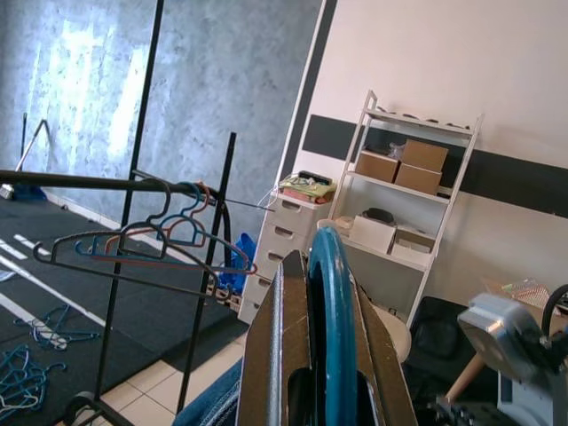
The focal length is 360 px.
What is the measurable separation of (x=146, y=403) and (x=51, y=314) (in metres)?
0.586

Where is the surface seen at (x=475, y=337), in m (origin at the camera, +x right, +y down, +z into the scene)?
(0.136, 0.091, 0.257)

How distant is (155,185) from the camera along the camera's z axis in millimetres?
643

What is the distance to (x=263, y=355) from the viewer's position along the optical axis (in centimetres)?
7.0

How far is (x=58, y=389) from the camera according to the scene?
1.095 m

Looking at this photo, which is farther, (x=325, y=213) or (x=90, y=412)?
(x=325, y=213)

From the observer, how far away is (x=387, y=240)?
1659mm

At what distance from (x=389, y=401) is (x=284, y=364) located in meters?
0.020

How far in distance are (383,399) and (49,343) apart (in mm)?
1534

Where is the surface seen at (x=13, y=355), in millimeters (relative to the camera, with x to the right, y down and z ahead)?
(-897, 477, 1176)

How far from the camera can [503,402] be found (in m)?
0.257

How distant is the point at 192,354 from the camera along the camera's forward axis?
872 mm

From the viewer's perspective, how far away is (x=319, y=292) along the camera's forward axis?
0.086 metres

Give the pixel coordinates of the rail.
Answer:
[70,179]

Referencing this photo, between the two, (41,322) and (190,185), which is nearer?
(190,185)

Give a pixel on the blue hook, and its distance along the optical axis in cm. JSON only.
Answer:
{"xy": [331, 328], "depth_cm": 6.6}

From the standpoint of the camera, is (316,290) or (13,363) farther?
(13,363)

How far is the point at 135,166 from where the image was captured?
0.941 meters

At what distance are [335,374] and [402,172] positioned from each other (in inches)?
63.75
